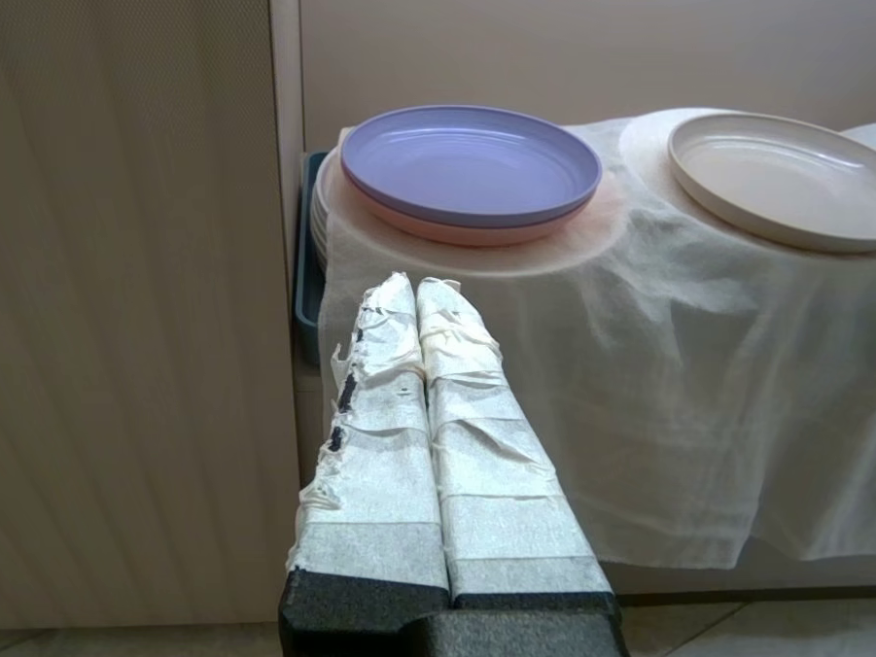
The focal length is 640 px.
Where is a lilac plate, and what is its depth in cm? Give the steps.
Pixel: (470, 162)
Endpoints: (340, 161), (601, 174)
Size in pixels = √((601 − 340)² + (174 − 161)²) = 261 px
Actual size ≈ 19.9 cm
Distance = focal length × actual size / size in pixels = 640 × 19.9 / 261 = 48.8 cm
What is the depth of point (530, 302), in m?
0.425
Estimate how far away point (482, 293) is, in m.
0.422
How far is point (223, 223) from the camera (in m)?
0.342
